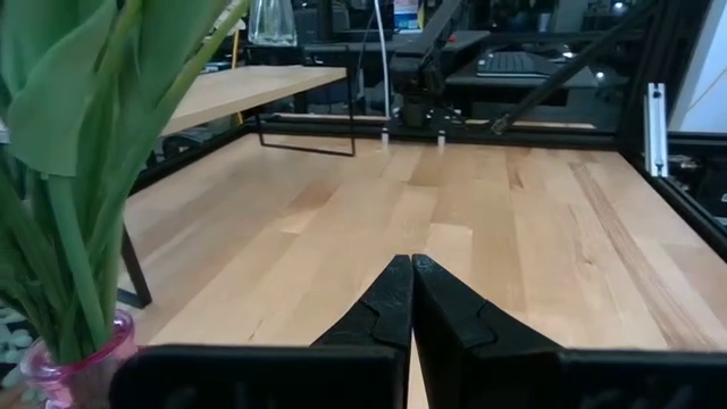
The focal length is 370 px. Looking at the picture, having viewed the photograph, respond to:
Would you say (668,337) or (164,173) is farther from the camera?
(164,173)

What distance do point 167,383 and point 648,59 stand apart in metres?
0.722

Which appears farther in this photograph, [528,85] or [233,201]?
[528,85]

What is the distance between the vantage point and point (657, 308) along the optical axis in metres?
0.298

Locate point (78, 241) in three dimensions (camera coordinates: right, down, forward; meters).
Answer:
(-0.079, 0.009, 0.100)

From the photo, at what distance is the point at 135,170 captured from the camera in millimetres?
107

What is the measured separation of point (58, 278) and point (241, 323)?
0.683ft

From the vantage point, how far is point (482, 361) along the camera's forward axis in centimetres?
5.2

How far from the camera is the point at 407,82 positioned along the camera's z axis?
66.3 centimetres

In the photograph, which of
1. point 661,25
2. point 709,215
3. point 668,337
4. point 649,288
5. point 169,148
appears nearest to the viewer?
point 668,337

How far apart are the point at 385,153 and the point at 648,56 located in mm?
427

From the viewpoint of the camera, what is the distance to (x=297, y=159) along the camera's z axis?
2.106ft

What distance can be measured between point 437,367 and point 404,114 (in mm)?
676

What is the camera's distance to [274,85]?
456 millimetres

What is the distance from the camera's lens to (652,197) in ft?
1.556

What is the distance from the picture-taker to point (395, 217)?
44.7 centimetres

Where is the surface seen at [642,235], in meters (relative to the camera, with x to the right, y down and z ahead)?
(0.298, 0.030, 0.393)
